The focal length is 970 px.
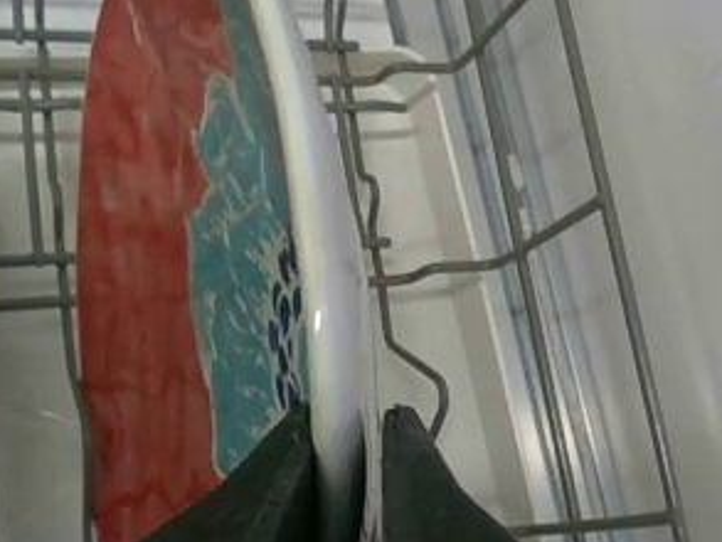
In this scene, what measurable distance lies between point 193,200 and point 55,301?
130 millimetres

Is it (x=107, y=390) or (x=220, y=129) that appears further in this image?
(x=107, y=390)

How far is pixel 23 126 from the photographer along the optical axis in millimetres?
345

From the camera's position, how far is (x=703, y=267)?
406mm

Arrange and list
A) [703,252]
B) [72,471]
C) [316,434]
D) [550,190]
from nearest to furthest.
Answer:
[316,434] → [72,471] → [703,252] → [550,190]

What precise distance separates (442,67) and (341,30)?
0.04 m

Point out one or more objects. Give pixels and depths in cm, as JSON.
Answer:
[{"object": "red plate", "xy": [171, 210], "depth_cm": 23.1}]

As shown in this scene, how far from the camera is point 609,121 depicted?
459 millimetres

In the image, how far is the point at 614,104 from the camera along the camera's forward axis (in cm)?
45.5

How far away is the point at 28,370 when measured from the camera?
0.32 m

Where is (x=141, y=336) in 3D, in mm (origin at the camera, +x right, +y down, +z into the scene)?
(-57, 17, 251)

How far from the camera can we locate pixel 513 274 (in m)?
0.40

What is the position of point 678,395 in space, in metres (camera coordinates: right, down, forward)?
(0.140, 0.055, 0.421)

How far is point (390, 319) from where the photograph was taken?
1.230ft

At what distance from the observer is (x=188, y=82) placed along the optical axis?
0.701 feet

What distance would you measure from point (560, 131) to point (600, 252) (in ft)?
0.25

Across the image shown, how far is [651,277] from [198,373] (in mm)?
272

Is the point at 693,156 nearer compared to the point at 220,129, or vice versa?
the point at 220,129
